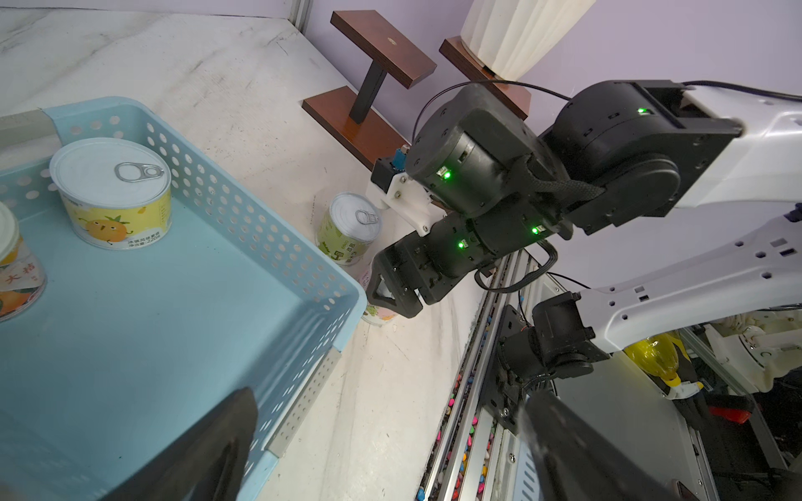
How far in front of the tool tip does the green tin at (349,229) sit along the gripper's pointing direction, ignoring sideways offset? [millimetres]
264 millimetres
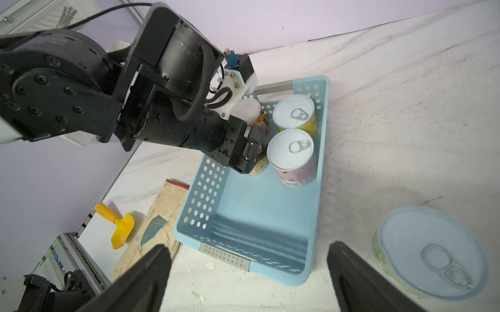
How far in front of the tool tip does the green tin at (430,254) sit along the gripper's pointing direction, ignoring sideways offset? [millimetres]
46 millimetres
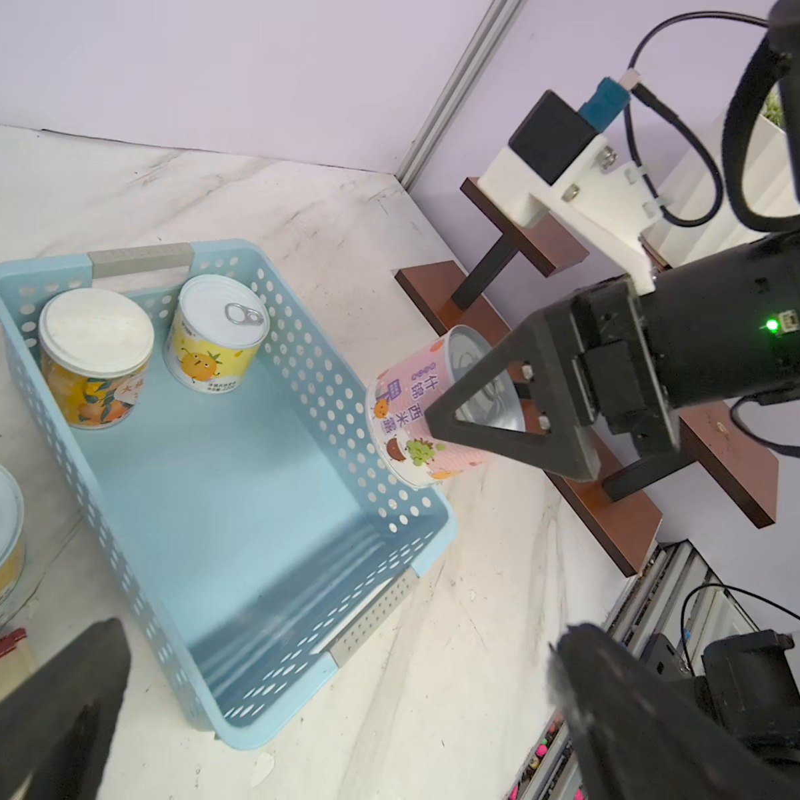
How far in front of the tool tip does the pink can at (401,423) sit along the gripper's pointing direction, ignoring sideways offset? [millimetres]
153 millimetres
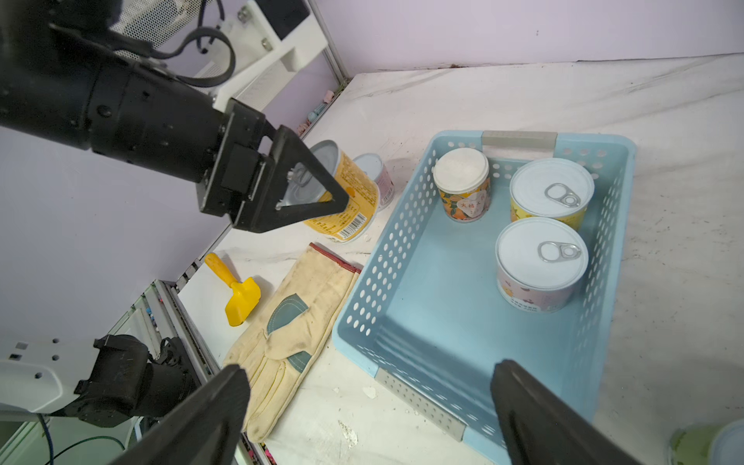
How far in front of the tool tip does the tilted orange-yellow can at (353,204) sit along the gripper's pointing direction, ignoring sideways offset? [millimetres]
165 millimetres
